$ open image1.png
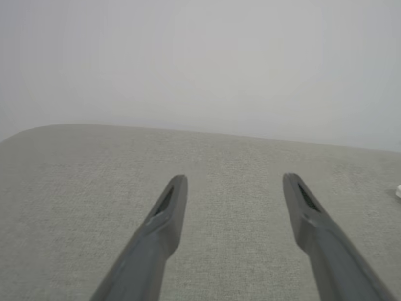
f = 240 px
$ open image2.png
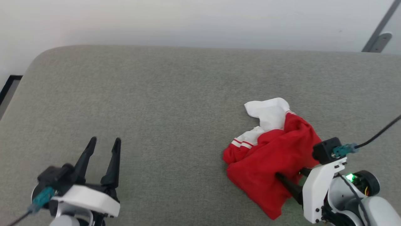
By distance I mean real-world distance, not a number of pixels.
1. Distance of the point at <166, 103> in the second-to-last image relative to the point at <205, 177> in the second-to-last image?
about 0.325 m
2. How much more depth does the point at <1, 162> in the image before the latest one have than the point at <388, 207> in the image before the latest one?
about 0.083 m
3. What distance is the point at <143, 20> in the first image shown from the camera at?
about 0.517 m
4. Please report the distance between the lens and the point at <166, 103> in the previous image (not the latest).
about 0.598 m
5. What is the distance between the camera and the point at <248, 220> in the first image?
about 0.257 m
